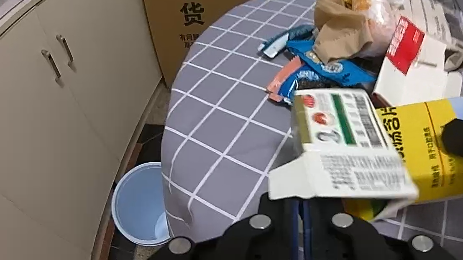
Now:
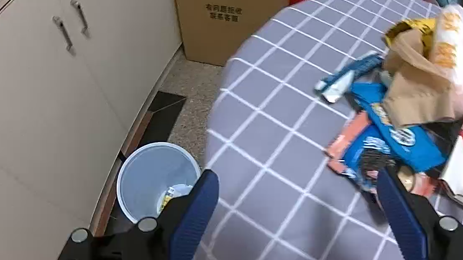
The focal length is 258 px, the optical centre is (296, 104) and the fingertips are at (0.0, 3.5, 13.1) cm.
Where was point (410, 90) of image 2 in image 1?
[335, 34]
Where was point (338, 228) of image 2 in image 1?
[279, 144]
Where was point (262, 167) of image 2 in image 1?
[213, 106]
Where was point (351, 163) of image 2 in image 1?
[287, 93]
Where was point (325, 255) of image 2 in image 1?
[269, 166]
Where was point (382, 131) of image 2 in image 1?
[313, 67]
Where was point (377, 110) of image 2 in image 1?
[310, 55]
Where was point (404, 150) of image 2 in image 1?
[333, 75]
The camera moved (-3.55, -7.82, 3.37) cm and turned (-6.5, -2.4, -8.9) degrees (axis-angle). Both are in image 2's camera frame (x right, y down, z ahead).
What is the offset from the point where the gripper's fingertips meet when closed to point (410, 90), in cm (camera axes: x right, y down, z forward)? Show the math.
In image 1: (335, 34)
Lens distortion: small
Corrected for the turn = (335, 34) rotated by (6.5, 2.4, 8.9) degrees = (361, 9)
Parallax in y = 9 − 90 = -81 px
Pixels from centre = 9 − 104 = -95 px
Depth = (focal length × move down − pixels from centre × move ahead) / parallax = (258 × (-7.82) − (-95) × 3.37) / (-81) = (-2017.56 − (-320.15)) / (-81) = -1697.41 / (-81) = 21.0 cm
Right of the camera ≈ 10.0 cm
Down from the camera ≈ -1.2 cm
From the fingertips = (right, down, depth) − fingertips = (10.0, -1.2, 21.0) − (0.0, 3.5, 13.1) = (10.0, -4.7, 7.9) cm
Between the fingers? no
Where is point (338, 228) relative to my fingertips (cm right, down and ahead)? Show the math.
In image 1: (279, 144)
Lens distortion: too large to triangulate
Estimated depth ≈ 16.0 cm
Right of the camera ≈ 2.9 cm
Down from the camera ≈ 8.5 cm
From the fingertips = (right, down, depth) − fingertips = (2.9, 8.5, 16.0) − (0.0, 3.5, 13.1) = (2.9, 5.0, 2.9) cm
Between the fingers? no
